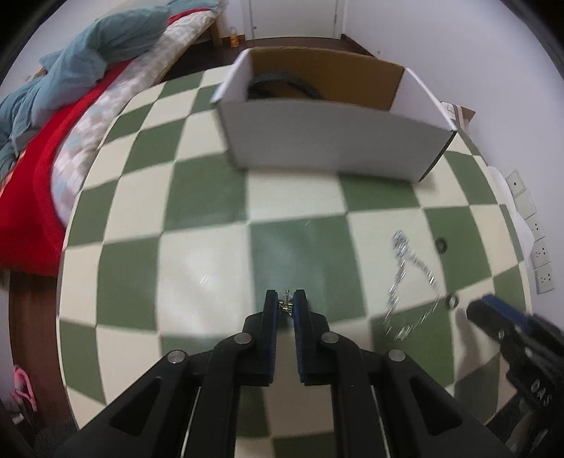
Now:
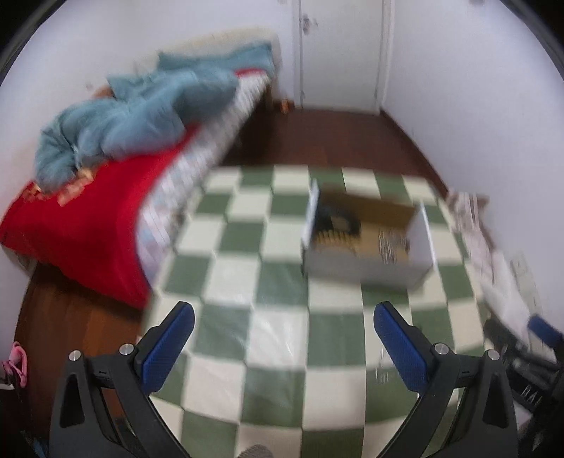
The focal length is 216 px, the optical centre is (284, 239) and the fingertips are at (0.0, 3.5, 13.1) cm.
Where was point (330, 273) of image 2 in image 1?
[283, 164]
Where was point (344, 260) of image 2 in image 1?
[298, 115]
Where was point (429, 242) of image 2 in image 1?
[435, 103]
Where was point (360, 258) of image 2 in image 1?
[325, 105]
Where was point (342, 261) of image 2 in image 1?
[294, 120]
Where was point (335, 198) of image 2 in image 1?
[279, 58]
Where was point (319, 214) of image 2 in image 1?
[255, 86]
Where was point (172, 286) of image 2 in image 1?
[73, 235]
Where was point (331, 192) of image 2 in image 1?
[271, 51]
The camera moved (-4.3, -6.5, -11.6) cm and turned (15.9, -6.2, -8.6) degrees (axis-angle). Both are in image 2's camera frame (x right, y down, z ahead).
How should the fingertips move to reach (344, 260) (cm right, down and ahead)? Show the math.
Match in image 1: (298, 115)
Lens distortion: too large to triangulate
Estimated depth ≈ 25.7 cm
Right of the camera ≈ 7.4 cm
Down from the camera ≈ 2.6 cm
Offset = (right, down, depth) - fingertips = (7.4, 2.6, 25.7) - (0.0, 3.5, 13.1) = (7.4, -0.9, 12.6) cm
Would closing now pinch that exact spot? no
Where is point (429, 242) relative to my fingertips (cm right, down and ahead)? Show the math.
Match in image 1: (435, 103)
Lens distortion: too large to triangulate
Estimated depth ≈ 25.3 cm
Right of the camera ≈ 20.4 cm
Down from the camera ≈ 0.5 cm
Offset = (right, down, depth) - fingertips = (20.4, 0.5, 25.3) - (0.0, 3.5, 13.1) = (20.4, -3.0, 12.2) cm
Would closing now pinch that exact spot? no
